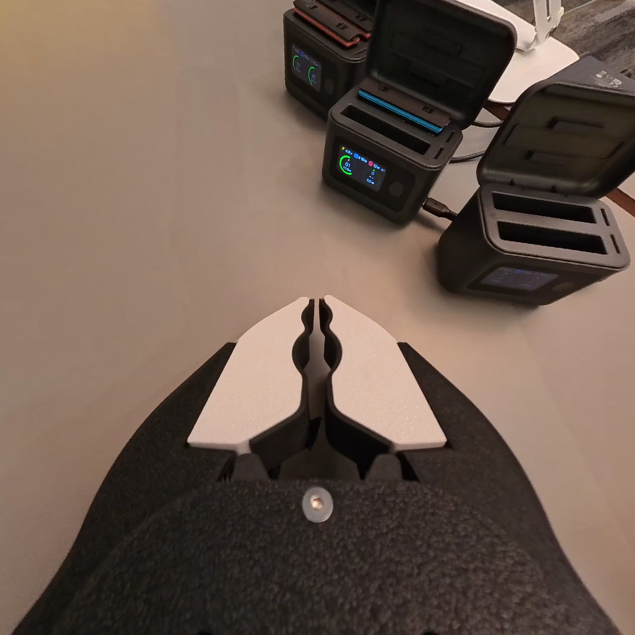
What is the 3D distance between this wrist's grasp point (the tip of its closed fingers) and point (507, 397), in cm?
12.2

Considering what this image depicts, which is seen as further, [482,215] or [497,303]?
[497,303]

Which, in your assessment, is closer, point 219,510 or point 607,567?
point 219,510

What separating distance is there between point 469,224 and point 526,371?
0.095 metres

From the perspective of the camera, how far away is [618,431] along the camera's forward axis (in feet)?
0.495

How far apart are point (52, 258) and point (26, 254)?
15 millimetres

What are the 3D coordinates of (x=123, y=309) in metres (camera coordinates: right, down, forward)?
(-0.112, -0.005, 0.154)

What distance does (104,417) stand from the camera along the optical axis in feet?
0.435

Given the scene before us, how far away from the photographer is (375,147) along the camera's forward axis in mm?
155

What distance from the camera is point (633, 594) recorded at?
0.404ft

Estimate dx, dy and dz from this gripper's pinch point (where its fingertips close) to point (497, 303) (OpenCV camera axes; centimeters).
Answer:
(11.8, -0.1, 3.2)

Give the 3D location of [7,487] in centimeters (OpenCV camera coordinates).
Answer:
(-13.8, 7.6, 11.9)

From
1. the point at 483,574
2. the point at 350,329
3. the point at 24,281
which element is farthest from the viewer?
the point at 24,281

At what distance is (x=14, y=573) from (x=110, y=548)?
4.91 inches

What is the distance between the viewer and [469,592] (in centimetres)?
4.0

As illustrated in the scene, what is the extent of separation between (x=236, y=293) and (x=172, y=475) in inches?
4.65

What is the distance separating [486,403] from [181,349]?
174 mm

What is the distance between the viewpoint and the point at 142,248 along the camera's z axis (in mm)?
169

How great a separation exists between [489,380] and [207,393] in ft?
0.510

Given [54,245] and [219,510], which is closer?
[219,510]

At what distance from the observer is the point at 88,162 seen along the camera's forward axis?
0.191 meters

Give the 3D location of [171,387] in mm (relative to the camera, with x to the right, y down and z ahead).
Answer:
(-77, 37, 140)

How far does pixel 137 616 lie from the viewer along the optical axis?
0.038 meters

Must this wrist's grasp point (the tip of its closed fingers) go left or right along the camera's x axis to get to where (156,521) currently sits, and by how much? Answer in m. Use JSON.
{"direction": "left", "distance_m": 0.029}

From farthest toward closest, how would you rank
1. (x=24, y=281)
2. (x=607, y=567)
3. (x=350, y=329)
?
(x=24, y=281), (x=607, y=567), (x=350, y=329)

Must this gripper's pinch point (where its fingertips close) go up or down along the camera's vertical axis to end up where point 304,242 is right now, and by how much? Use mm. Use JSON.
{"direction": "up", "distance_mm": 42}

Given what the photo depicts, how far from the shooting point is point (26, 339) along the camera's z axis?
14.3cm
